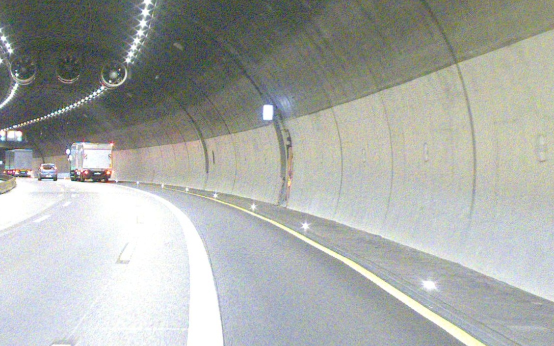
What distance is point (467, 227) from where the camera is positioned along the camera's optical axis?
27.4 metres

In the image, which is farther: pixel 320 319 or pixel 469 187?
pixel 469 187

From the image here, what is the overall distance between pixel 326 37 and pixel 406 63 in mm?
9543

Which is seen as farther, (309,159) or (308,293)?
(309,159)

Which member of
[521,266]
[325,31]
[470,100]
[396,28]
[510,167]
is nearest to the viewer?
[521,266]

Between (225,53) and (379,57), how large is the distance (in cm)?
3364

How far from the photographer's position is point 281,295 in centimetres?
1989

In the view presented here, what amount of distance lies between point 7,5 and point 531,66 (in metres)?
51.2

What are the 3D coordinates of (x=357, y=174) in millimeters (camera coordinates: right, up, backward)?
(2101, -40, -45818)

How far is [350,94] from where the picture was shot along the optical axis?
44.1m

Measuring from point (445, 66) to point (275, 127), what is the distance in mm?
42433

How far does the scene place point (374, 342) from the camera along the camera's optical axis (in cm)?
1485

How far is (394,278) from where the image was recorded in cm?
2278

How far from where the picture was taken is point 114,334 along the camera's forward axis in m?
15.3

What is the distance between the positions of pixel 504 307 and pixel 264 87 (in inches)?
1918

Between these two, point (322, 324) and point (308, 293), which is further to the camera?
point (308, 293)

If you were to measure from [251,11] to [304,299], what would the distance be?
32.2 meters

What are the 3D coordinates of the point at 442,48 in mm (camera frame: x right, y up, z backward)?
(2629, 1965, -27772)

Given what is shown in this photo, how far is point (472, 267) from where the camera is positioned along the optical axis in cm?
2470

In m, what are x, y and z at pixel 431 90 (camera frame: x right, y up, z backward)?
(2.73, 1.44, -30.96)

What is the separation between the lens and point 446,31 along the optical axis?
88.0ft

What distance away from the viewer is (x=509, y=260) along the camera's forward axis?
76.2 ft

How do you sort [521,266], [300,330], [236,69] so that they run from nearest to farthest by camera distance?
1. [300,330]
2. [521,266]
3. [236,69]
